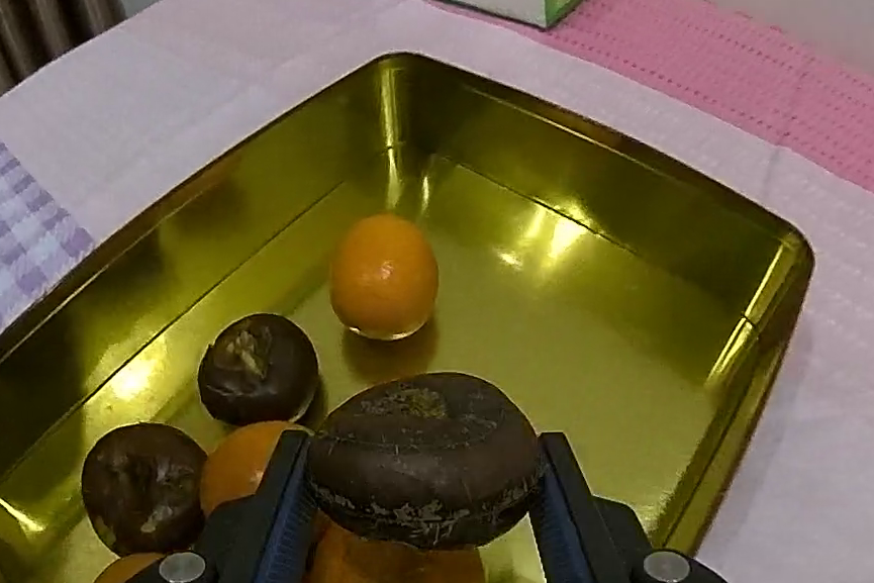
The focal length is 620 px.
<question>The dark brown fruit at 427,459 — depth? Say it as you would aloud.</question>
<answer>four inches</answer>
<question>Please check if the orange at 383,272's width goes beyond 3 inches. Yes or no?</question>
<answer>no</answer>
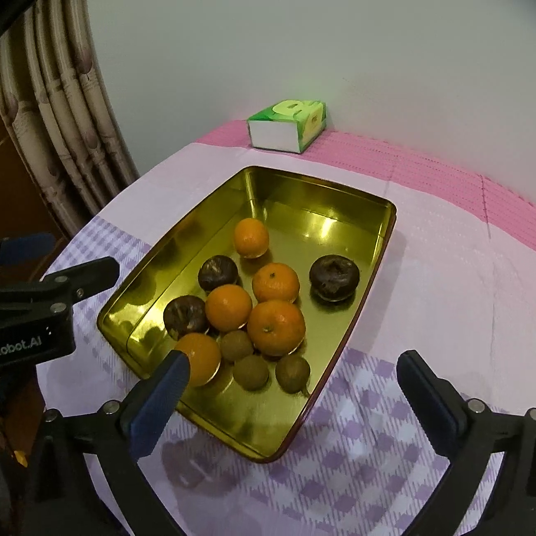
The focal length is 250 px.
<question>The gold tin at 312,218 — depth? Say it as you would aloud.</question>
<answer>eleven inches</answer>
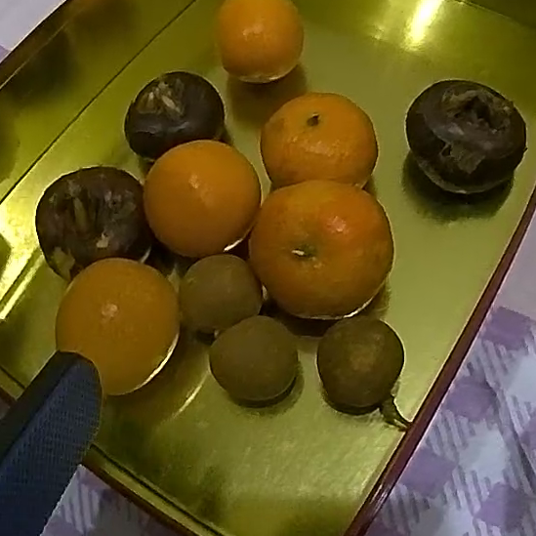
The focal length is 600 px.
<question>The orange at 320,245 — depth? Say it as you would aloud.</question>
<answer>six inches</answer>
